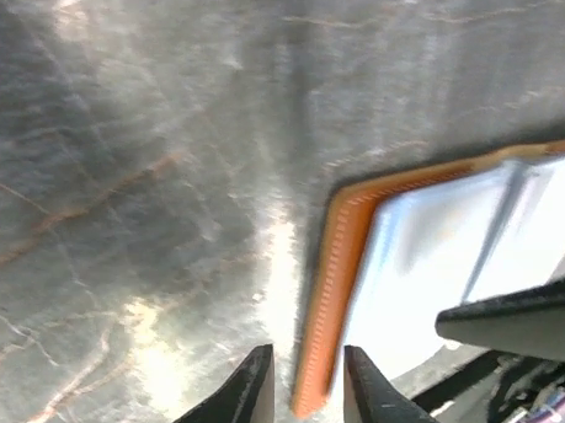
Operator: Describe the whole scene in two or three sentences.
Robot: A dark, marble-patterned surface with pale and rusty veins fills much of the view, with bright reflections on it. At the right is an object with an orange-brown rim and a white interior, with a dark grey piece in front of it. Two dark gripper fingers show at the bottom edge, and some dark clutter is in the lower right corner.
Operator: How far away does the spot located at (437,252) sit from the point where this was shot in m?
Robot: 0.193 m.
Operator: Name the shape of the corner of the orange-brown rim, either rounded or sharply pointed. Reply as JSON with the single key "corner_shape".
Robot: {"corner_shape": "rounded"}
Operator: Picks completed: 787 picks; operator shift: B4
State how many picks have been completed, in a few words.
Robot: 787 picks
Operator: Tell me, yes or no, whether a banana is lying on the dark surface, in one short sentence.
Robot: No, there is no banana on the surface.
